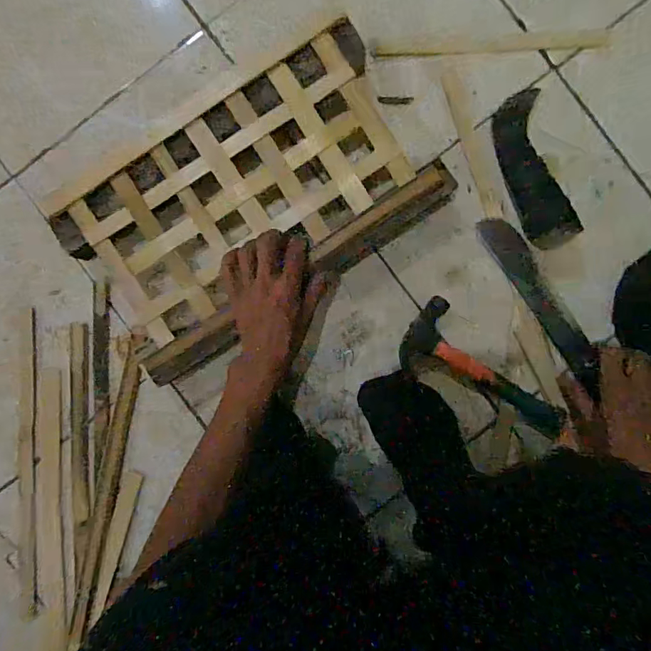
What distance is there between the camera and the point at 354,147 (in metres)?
0.531

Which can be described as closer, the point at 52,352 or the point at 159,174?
the point at 159,174

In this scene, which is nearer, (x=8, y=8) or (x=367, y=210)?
(x=367, y=210)

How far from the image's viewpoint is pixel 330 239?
0.527 metres

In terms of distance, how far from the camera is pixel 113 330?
22.64 inches

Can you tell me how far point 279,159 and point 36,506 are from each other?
505mm

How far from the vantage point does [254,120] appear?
520mm

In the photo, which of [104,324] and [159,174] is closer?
[159,174]

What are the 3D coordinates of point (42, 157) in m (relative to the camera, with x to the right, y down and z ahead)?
(-0.350, -0.208, 0.584)

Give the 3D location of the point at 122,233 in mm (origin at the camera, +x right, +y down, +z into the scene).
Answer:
(-229, -104, 532)

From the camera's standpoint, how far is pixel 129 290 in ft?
1.787

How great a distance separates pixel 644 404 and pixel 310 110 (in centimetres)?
47.9

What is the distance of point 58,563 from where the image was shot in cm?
57.4

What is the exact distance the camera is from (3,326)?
58.6 cm

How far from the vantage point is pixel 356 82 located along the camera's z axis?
52.1cm

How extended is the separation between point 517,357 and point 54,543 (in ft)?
1.978

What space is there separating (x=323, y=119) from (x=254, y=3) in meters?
0.191

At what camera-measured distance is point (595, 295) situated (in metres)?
0.562

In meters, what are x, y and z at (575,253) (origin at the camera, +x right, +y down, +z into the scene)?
(0.291, -0.084, 0.555)

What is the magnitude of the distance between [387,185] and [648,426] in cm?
37.5

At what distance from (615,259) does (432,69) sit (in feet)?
1.032
